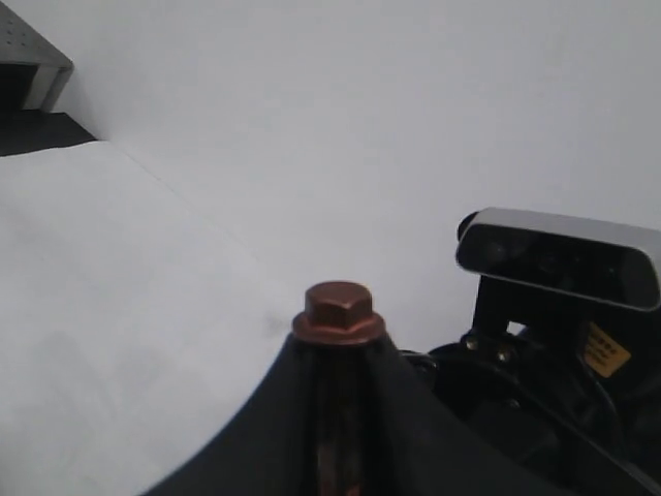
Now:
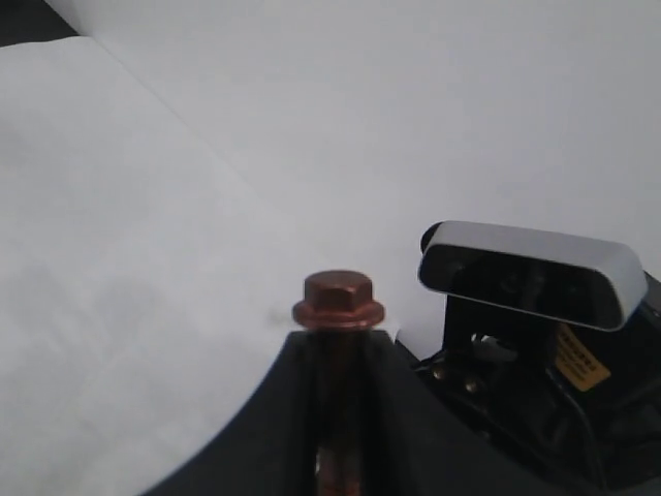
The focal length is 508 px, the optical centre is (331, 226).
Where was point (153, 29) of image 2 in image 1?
[161, 128]
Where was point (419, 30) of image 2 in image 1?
[392, 104]
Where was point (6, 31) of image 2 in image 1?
[32, 140]
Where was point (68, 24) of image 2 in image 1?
[87, 131]
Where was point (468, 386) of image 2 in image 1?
moved
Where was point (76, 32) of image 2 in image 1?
[95, 137]
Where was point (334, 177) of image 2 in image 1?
[330, 243]
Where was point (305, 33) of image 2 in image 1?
[292, 117]
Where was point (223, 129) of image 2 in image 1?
[226, 209]
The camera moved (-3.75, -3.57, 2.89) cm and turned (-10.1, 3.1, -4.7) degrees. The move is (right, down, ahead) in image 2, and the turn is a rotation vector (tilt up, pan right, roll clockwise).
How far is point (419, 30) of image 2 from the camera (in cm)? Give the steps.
Same point in image 1: (392, 104)
Lens distortion: small
With the camera's turn undone = (392, 104) rotated by (10.1, -3.1, 4.7) degrees = (381, 10)
Disparity in x = 381 - 419 = -38 px
Pixels from centre = 381 - 331 = 50 px
Depth = (focal length * move right - pixels from centre * move ahead) / disparity = (508 * (-3.75) - 50 * 2.89) / (-38) = (-1905 - 144.5) / (-38) = -2049.5 / (-38) = 53.9 cm
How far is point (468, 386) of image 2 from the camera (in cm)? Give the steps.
Same point in image 1: it moved, so can't triangulate
Estimated depth: about 19.1 cm
